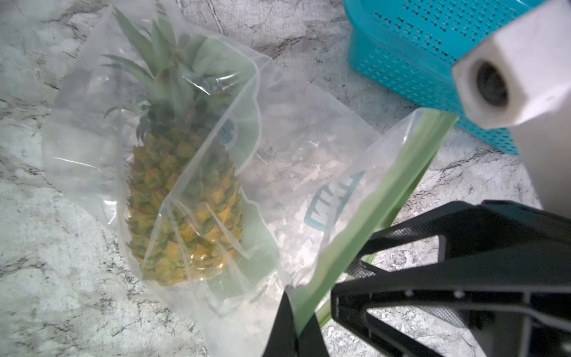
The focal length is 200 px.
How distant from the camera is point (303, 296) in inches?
3.05

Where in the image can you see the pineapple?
[181, 200]

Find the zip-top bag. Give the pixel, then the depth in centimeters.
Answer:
(309, 148), 25.3 centimeters

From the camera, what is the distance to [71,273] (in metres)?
0.234

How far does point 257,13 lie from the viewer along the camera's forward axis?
9.82 inches

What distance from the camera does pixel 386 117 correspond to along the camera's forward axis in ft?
0.894

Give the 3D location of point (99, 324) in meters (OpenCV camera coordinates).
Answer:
(-0.230, 0.159, 0.238)

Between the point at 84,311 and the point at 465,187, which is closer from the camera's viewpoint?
the point at 84,311

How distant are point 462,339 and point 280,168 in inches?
13.83

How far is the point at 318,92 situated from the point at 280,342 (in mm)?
254

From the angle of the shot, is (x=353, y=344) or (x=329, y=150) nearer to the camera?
(x=353, y=344)

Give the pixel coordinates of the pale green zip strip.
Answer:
(401, 173)

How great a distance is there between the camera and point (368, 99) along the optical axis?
26.9cm

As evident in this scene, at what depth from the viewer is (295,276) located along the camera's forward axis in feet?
0.645

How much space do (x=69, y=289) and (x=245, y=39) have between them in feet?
1.147

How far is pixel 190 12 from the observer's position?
0.239 metres

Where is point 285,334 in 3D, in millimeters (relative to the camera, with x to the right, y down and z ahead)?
(-2, 45, 62)

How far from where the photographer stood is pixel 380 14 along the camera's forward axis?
0.261 metres
